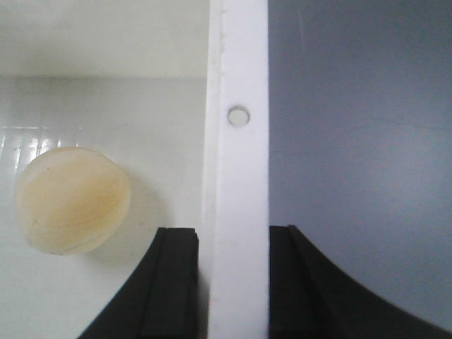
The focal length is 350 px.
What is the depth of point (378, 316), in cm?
6.6
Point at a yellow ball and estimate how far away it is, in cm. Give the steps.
Location: (73, 192)
Opposite edges: (66, 147), (79, 252)
Span in pixels = sqrt((79 - 66)**2 + (252 - 147)**2) = 106 px
True span ~ 7.8 cm
Depth = focal length * true span / span in pixels = 350 * 7.8 / 106 = 25.8 cm
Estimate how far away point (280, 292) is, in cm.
8.1
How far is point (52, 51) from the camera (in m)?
0.30
